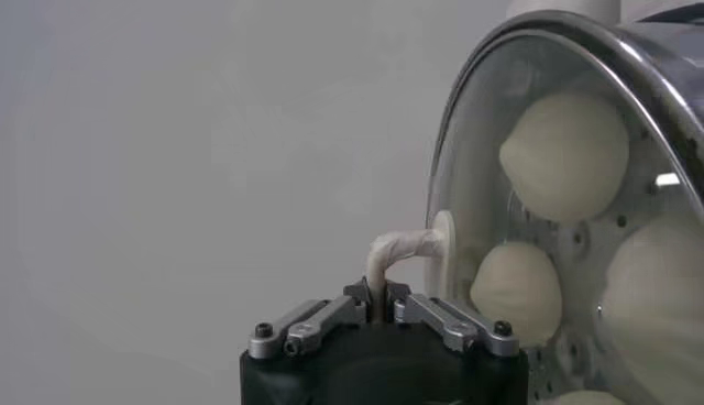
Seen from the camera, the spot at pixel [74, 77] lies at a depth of 51.4 cm.
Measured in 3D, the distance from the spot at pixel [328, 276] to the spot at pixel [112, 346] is 30.3 cm.
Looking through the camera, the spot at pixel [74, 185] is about 49.7 cm away.
